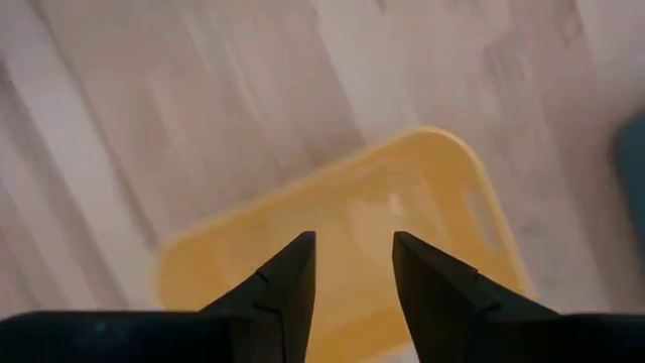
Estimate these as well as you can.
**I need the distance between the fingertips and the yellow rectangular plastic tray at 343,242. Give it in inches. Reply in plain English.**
The yellow rectangular plastic tray at 343,242 lies roughly 6.0 inches from the fingertips.

